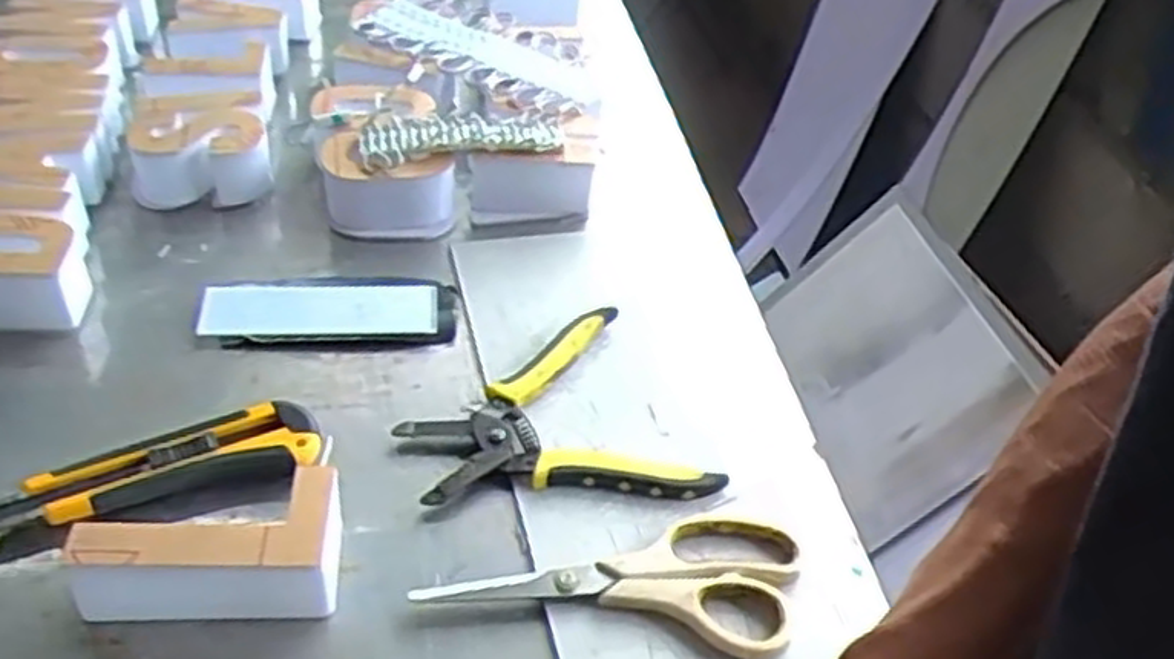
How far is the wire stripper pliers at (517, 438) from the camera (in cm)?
57.5
